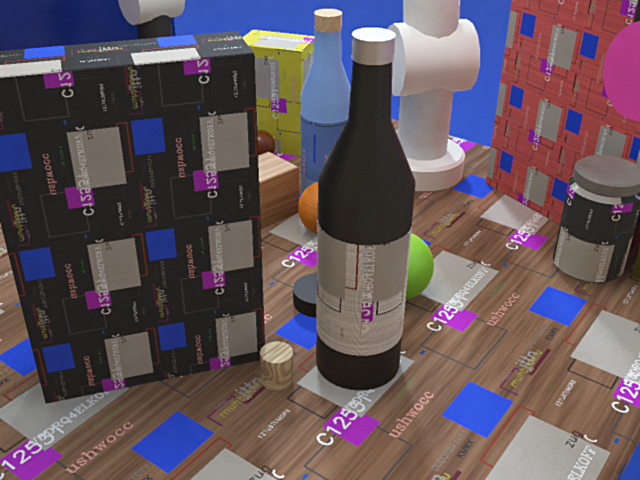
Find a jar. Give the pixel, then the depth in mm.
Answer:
(598,219), 754 mm

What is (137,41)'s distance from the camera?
55.7cm

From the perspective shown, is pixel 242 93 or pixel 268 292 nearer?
pixel 242 93

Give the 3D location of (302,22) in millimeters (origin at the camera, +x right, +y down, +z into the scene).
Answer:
(-109, -1358, 4746)

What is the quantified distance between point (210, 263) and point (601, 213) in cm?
39.2

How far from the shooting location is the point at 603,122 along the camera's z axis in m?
0.80

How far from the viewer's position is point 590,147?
82.7cm

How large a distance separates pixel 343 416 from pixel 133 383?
185mm

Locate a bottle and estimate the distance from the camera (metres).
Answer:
(364, 229), 0.572 metres

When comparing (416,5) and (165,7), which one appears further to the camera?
(165,7)

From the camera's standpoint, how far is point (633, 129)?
776mm

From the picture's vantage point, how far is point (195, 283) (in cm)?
62.5

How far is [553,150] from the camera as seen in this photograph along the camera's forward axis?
87.2 cm

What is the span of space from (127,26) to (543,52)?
740 millimetres

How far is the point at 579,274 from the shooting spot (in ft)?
2.60

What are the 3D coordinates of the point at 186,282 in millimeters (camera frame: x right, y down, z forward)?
(-109, 35, 622)

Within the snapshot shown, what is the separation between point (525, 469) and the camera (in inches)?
23.19

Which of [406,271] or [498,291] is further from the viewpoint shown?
[498,291]

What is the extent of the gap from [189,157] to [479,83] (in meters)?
3.52
